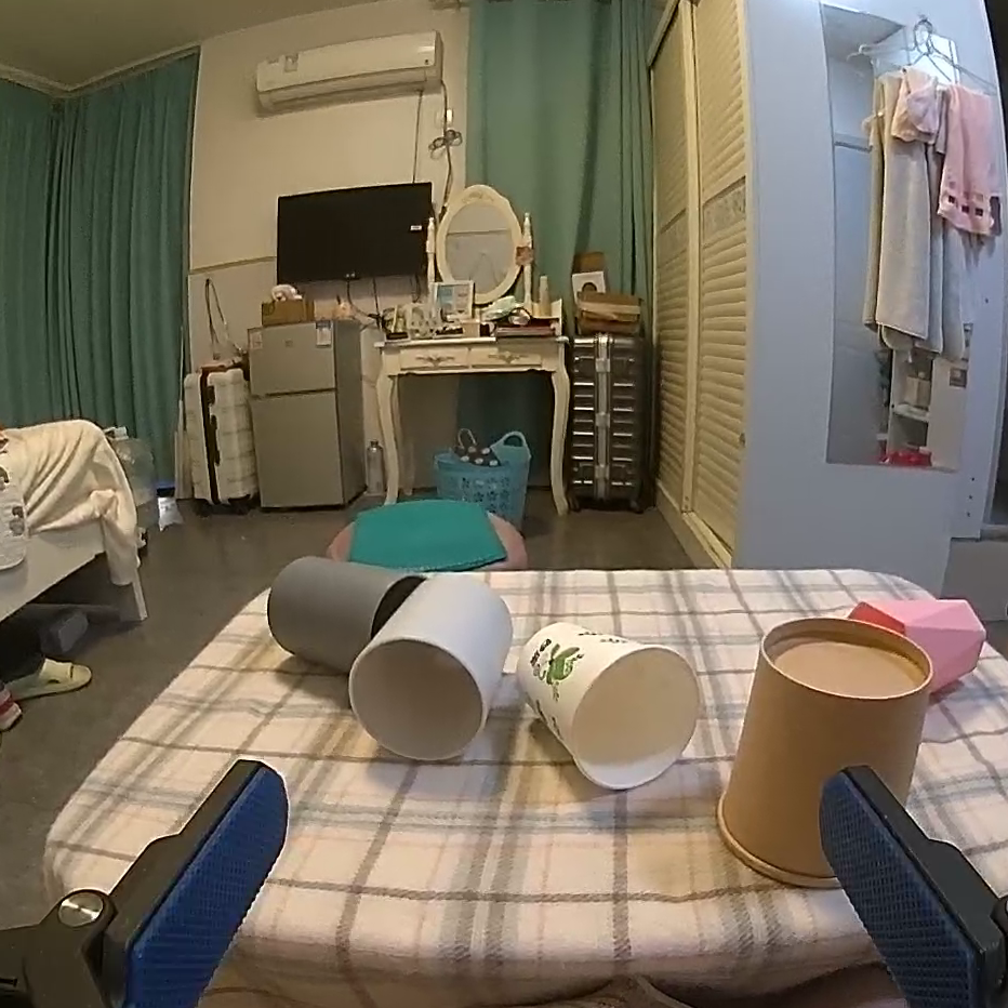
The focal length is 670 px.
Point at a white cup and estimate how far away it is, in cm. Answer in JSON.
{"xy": [620, 702], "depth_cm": 30.4}
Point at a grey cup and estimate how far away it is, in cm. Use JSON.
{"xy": [326, 605], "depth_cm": 39.0}
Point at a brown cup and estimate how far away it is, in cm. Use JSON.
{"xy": [836, 692], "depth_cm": 23.3}
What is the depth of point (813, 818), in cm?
23.5
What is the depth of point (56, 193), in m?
2.438
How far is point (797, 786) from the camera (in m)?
0.237
